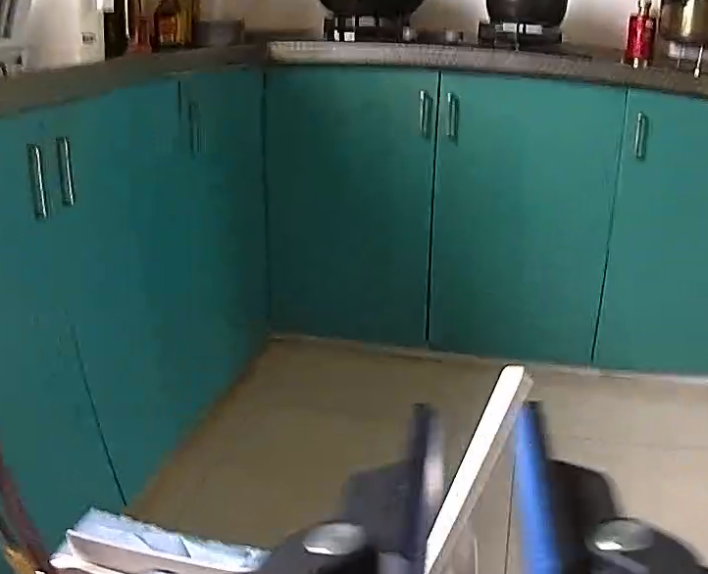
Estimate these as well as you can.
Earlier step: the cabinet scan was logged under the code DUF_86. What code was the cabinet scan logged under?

The cabinet scan was logged under DUF_86.

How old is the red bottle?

Can't tell from the photo

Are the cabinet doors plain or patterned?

Plain, solid colour

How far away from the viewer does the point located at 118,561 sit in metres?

0.20

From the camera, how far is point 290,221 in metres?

1.51

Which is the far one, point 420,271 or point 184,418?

point 420,271

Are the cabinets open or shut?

The cabinets are all shut.

